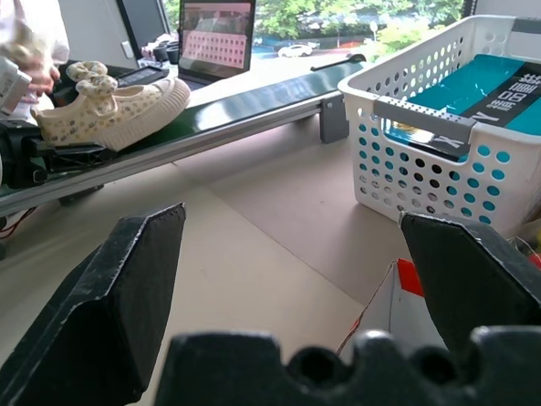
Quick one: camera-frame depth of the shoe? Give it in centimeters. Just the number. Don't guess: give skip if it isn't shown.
34.3
